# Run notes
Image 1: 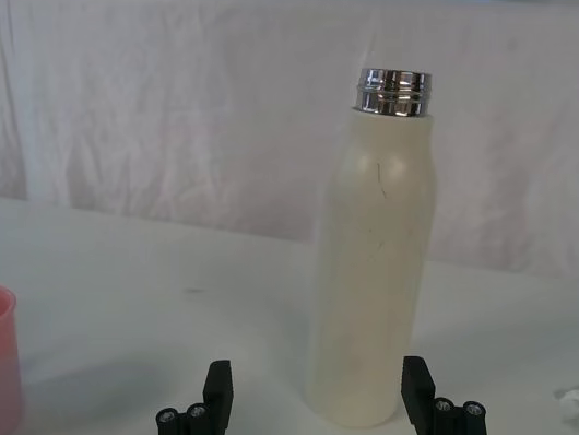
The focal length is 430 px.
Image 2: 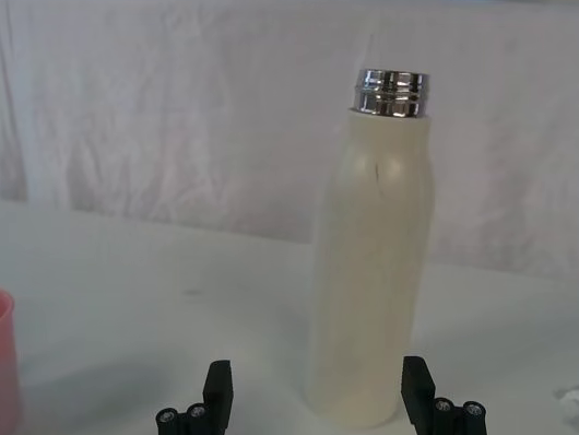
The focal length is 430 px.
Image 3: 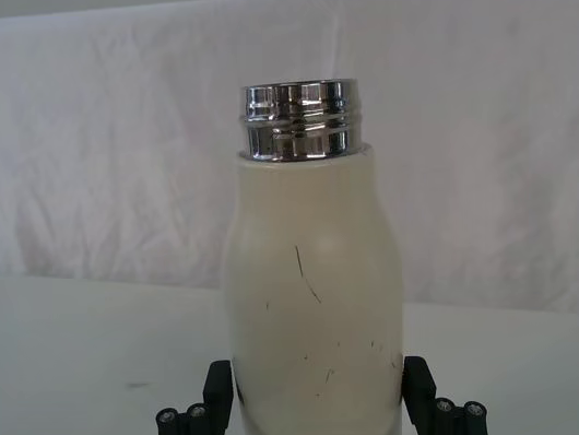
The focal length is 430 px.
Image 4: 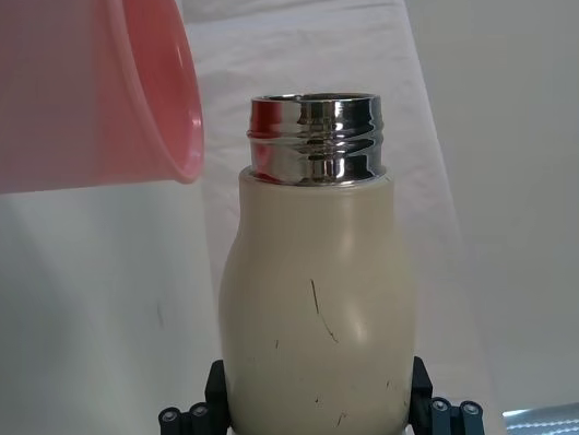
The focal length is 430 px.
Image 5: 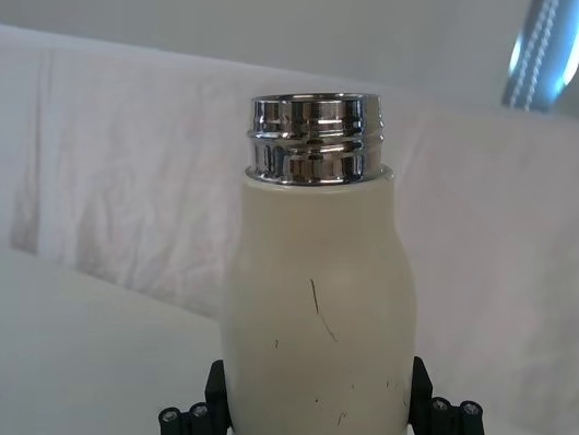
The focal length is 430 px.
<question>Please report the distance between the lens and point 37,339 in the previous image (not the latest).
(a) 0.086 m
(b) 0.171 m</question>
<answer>b</answer>
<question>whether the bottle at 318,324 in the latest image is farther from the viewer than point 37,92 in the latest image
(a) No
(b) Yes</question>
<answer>a</answer>
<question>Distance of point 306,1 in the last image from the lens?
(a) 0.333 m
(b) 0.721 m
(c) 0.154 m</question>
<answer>b</answer>
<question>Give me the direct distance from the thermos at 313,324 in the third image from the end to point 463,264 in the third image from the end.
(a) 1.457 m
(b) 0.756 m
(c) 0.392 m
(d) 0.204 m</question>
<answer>c</answer>
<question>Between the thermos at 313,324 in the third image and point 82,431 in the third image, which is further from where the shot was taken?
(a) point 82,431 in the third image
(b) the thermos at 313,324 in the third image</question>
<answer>a</answer>
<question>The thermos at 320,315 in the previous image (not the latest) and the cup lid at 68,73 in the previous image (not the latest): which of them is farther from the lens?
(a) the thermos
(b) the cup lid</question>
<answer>a</answer>
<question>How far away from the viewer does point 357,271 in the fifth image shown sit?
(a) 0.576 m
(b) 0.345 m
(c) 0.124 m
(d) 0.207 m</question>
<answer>c</answer>
